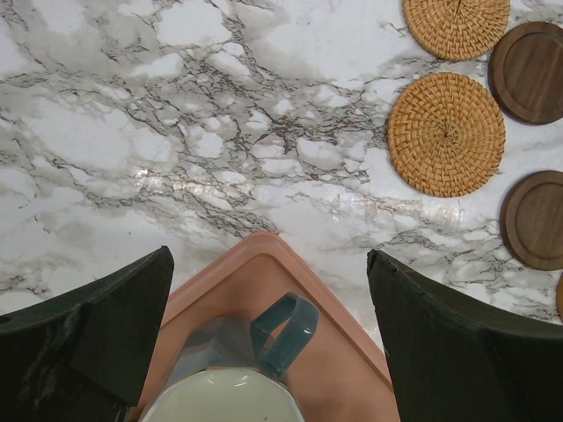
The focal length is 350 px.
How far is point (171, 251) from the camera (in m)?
0.279
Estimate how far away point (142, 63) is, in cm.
27.4
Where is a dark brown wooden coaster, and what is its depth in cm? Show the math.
Location: (526, 57)
Opposite edges: (525, 24), (525, 121)
Apparent span = 121 - 24 = 97 px
Actual span ≈ 8.6 cm
Distance = focal length × actual span / apparent span = 350 × 8.6 / 97 = 31.0 cm
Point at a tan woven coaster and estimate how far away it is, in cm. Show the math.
Location: (446, 135)
Opposite edges: (446, 73), (446, 196)
Apparent span = 196 - 73 = 123 px
Actual span ≈ 10.6 cm
Distance = focal length × actual span / apparent span = 350 × 10.6 / 123 = 30.2 cm
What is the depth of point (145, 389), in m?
0.266
